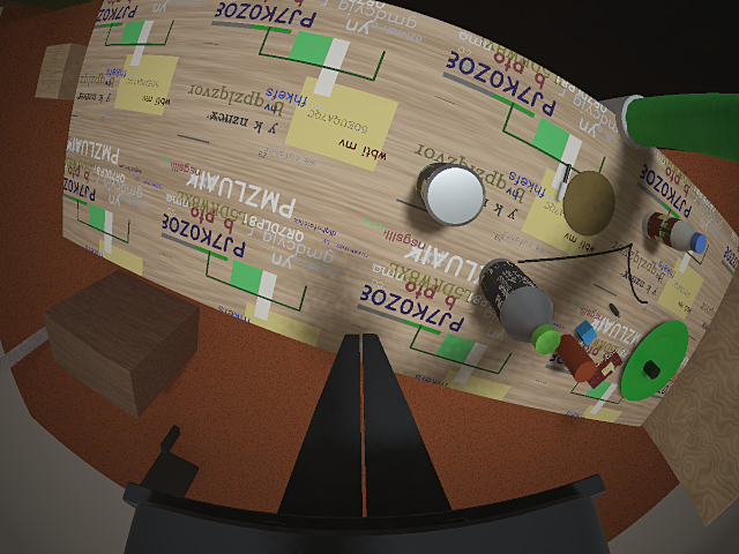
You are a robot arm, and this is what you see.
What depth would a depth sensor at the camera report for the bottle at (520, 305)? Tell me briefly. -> It's roughly 33.5 cm from the lens.
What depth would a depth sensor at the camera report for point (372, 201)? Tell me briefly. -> It's roughly 44.1 cm from the lens.
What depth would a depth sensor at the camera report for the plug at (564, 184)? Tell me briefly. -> It's roughly 39.8 cm from the lens.
